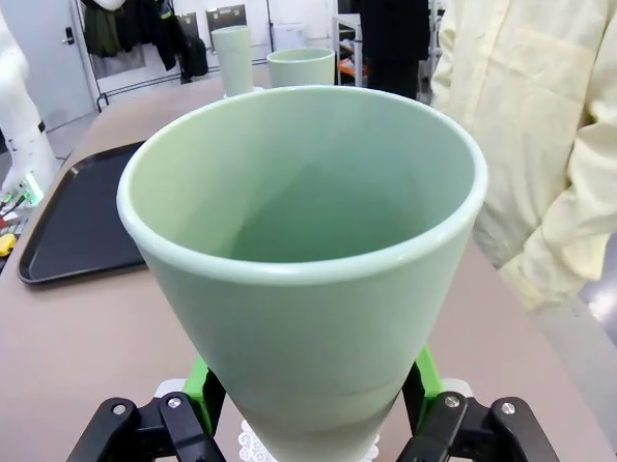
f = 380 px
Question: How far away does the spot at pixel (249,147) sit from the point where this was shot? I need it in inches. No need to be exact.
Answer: 4 inches from the camera.

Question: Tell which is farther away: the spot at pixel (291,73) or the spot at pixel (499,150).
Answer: That would be the spot at pixel (499,150).

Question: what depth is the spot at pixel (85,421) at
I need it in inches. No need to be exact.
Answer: 10 inches.

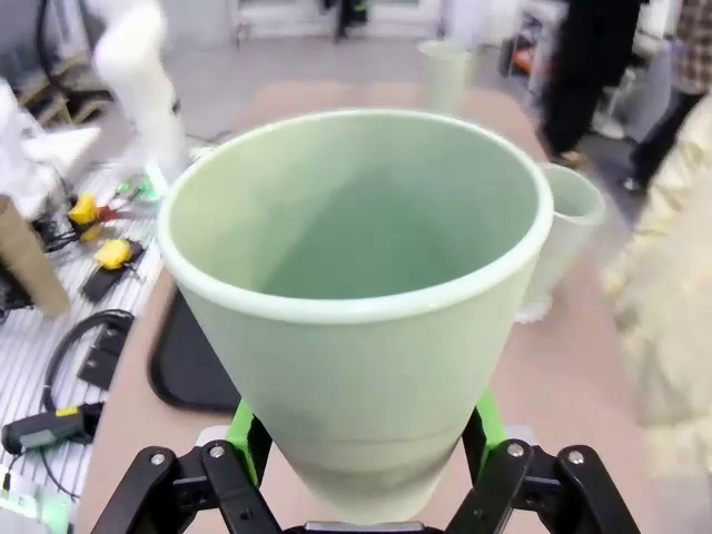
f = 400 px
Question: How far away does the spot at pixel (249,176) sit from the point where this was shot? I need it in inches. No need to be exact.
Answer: 4 inches from the camera.

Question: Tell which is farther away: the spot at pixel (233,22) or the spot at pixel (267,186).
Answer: That would be the spot at pixel (233,22).

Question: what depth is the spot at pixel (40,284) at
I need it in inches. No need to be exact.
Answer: 22 inches.

